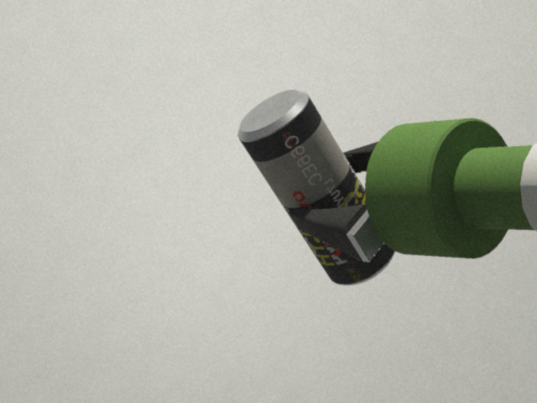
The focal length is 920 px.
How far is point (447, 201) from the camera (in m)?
0.506
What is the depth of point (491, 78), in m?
1.900
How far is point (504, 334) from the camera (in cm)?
162.6
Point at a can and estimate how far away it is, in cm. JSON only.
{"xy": [308, 174], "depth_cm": 58.8}
